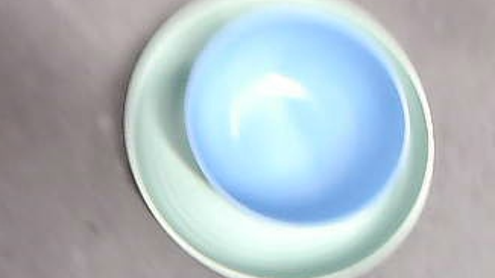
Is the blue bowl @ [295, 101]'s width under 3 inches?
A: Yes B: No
B
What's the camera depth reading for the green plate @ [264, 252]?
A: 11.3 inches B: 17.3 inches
B
